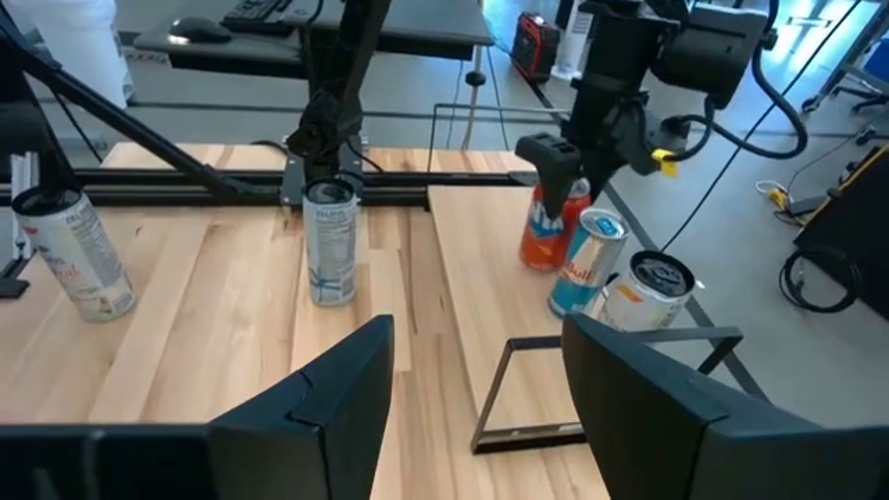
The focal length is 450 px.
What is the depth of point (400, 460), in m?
0.439
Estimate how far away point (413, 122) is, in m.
2.744
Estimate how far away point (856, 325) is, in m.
1.874
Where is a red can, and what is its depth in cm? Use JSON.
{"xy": [547, 234], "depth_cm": 54.4}
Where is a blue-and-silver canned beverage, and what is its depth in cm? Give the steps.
Position in the image: (328, 193)
Endpoints: (306, 242), (356, 242)
Apparent size = 356 − 306 = 50 px
True size ≈ 5.5 cm
Depth = focal length × true size ÷ apparent size = 450 × 5.5 ÷ 50 = 49.5 cm
